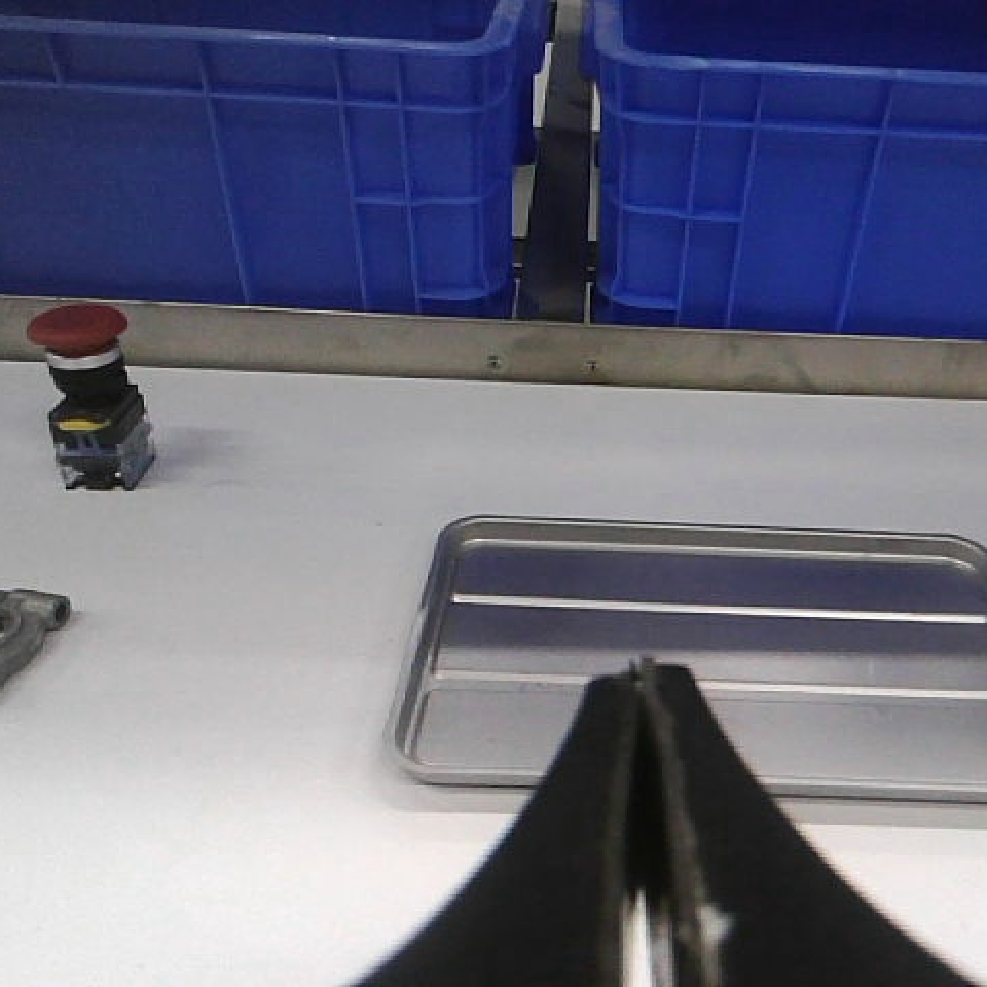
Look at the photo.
Input: How far left or right of the fingertips is the tray @ [872, 667]? Use millimeters. Format: JSON Use signs: + is right.
Output: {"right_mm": 89}
Input: What forward distance along the gripper's axis separates the fingertips from the tray @ [872, 667]? Use millimeters. Format: JSON
Output: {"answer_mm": 232}
